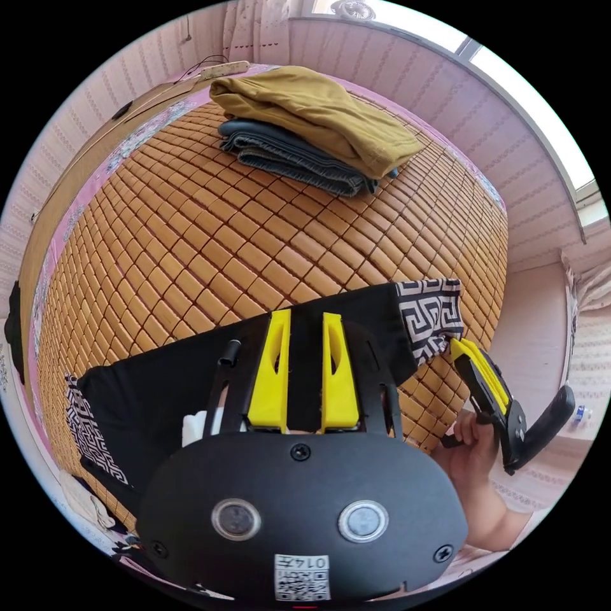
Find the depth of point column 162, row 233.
Around 173 millimetres

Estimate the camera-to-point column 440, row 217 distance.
Around 227 millimetres

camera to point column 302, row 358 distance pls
Around 177 millimetres

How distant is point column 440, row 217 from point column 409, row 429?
Around 331 millimetres

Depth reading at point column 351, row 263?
Around 197 millimetres

